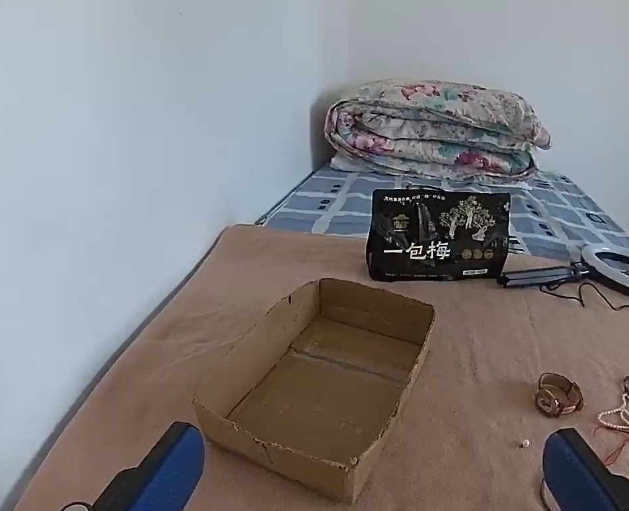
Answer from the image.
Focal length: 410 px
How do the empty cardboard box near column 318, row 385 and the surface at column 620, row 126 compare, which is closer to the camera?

the empty cardboard box near column 318, row 385

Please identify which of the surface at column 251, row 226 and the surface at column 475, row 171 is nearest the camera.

the surface at column 251, row 226

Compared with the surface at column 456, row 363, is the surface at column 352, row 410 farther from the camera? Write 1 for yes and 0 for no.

0

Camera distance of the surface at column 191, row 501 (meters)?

0.310 m

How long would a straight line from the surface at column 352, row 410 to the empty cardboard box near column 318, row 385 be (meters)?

0.053 m

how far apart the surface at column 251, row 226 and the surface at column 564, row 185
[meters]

1.276 m

